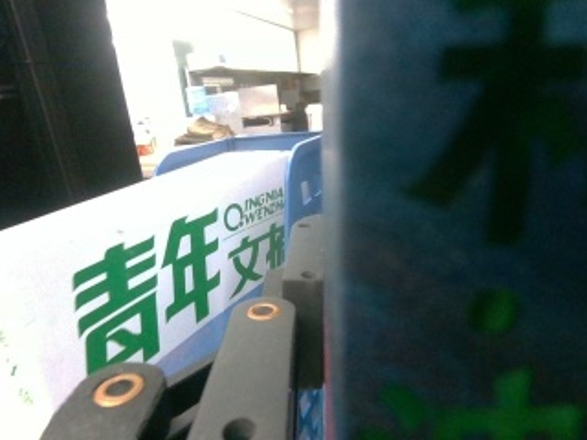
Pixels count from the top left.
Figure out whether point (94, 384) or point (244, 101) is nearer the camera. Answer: point (94, 384)
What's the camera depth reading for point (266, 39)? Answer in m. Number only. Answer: 4.39
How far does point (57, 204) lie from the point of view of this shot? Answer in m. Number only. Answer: 1.38
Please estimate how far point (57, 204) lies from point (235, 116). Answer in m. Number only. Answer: 2.81
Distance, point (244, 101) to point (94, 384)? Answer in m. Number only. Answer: 4.29
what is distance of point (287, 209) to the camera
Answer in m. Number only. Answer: 0.20
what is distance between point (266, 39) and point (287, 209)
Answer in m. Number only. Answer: 4.64
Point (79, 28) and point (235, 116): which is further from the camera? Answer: point (235, 116)
